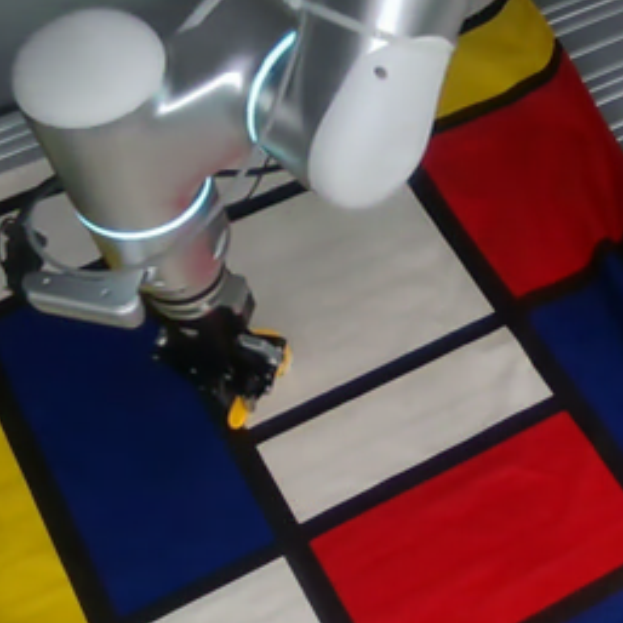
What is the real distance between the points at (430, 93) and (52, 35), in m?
0.23
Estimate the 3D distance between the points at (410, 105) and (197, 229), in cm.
19.5
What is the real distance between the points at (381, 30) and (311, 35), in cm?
5.2
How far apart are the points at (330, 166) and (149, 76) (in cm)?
12.1
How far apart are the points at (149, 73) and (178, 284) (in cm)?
19.1
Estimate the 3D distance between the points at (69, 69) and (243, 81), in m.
0.11
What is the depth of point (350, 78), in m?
0.68
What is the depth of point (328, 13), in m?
0.68
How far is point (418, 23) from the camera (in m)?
0.67
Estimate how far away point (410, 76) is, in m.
0.69
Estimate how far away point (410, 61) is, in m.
0.69
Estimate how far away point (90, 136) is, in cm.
69.1
